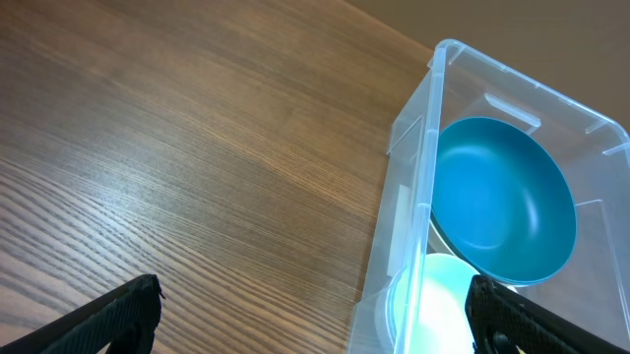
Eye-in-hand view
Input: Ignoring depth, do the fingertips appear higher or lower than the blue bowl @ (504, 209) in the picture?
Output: In the picture, the fingertips appear lower than the blue bowl @ (504, 209).
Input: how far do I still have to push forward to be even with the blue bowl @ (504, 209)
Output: 28.9cm forward.
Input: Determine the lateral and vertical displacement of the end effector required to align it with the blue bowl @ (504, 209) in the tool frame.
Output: It's 25.1cm to the right and 15.1cm down.
